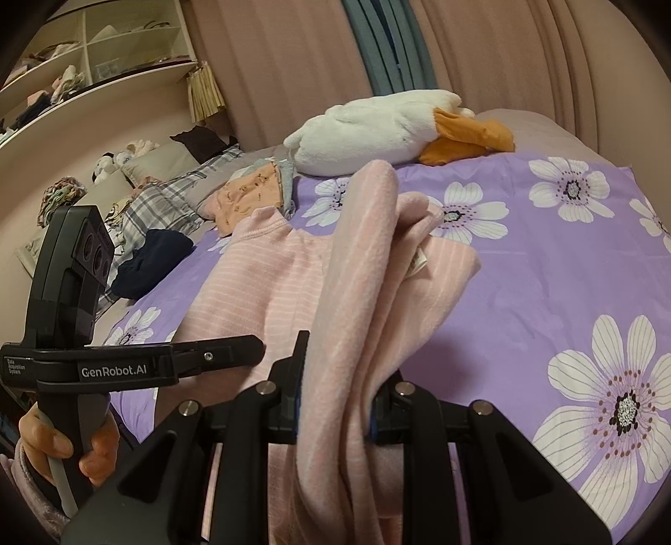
Operator: The spot at 187,100 vs the spot at 556,232: is the first one farther from the camera?
Robot: Yep.
Operator: how much deeper in the frame is the spot at 255,190 than the spot at 529,318
Robot: ~50.3 cm.
Operator: Camera distance of the spot at 381,410?
Robot: ~7.4 cm.
